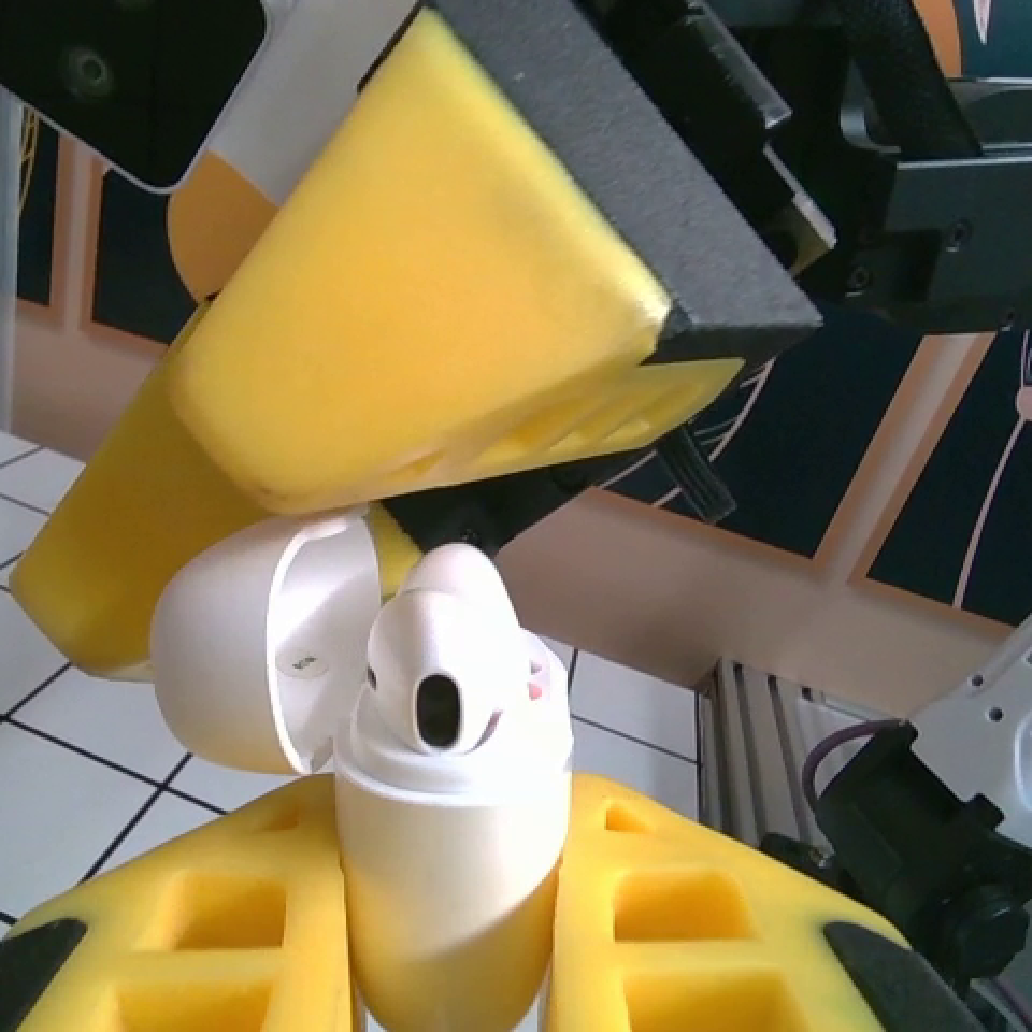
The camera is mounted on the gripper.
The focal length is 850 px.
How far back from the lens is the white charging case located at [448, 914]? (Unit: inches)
2.7 inches
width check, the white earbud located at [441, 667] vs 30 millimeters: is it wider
no
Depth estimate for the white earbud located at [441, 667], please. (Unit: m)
0.068 meters
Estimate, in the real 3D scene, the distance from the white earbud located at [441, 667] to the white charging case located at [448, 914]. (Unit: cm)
2.0 centimeters
